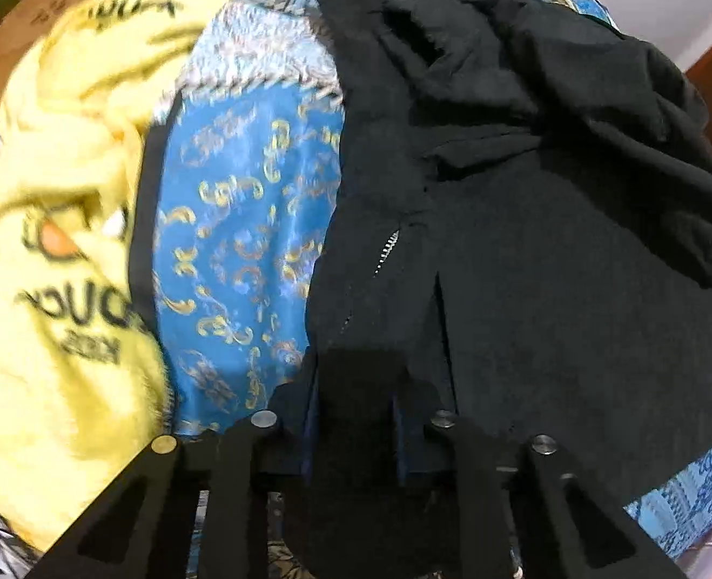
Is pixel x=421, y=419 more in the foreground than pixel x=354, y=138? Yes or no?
Yes.

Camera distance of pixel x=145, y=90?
148 mm.

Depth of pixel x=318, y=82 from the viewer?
170 mm.

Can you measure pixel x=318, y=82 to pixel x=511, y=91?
117 mm.

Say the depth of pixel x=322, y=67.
177 mm.

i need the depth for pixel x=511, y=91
158 mm.

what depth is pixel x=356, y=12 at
182 mm.

